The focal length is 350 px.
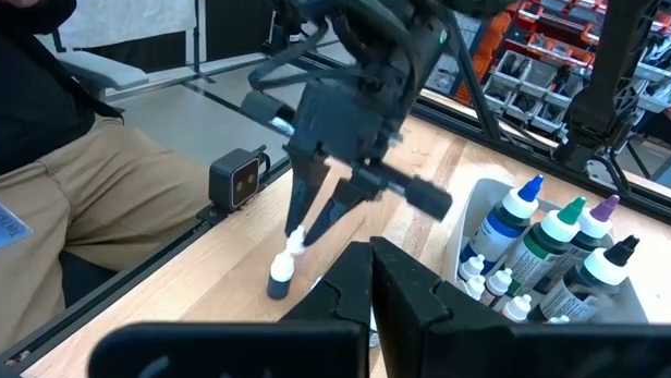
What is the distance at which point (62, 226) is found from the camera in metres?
0.546

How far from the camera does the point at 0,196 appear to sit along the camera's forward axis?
50.4 cm

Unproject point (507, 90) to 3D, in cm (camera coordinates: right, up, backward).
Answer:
(98.9, 56.5, -202.6)

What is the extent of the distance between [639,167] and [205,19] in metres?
3.290

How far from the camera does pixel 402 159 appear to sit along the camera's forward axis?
0.529 metres

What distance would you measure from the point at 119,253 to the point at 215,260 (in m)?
0.396

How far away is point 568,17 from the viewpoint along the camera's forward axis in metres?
1.845

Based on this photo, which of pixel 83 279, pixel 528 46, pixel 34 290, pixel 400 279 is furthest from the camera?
pixel 528 46

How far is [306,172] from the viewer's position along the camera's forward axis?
0.892ft

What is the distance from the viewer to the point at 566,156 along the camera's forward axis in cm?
60.5

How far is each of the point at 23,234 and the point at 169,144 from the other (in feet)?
4.370

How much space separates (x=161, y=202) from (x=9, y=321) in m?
0.253

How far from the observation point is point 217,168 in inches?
12.85

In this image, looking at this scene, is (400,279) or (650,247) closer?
(400,279)

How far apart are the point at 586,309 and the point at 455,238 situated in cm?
11.5

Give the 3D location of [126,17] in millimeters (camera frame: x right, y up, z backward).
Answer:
(-1127, 925, -1893)

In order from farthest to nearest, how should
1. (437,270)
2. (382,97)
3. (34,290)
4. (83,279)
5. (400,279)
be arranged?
1. (83,279)
2. (34,290)
3. (437,270)
4. (382,97)
5. (400,279)

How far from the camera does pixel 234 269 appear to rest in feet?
0.993

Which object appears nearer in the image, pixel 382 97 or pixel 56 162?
pixel 382 97

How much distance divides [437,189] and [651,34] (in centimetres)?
212.5

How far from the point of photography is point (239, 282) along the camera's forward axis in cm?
29.3

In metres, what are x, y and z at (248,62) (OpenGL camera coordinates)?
(-0.709, 1.037, -2.892)

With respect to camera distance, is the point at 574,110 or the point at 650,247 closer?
the point at 650,247
